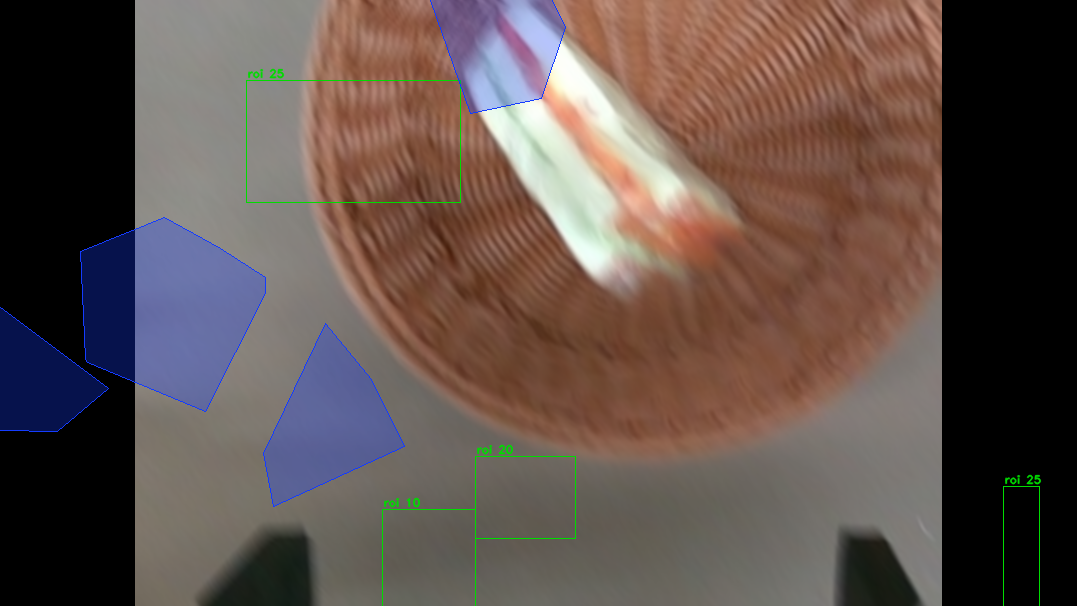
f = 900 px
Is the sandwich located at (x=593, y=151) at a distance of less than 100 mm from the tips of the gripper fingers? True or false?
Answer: False.
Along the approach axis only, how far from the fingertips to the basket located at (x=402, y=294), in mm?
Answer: 263 mm.
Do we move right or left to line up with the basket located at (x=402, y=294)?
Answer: Left.
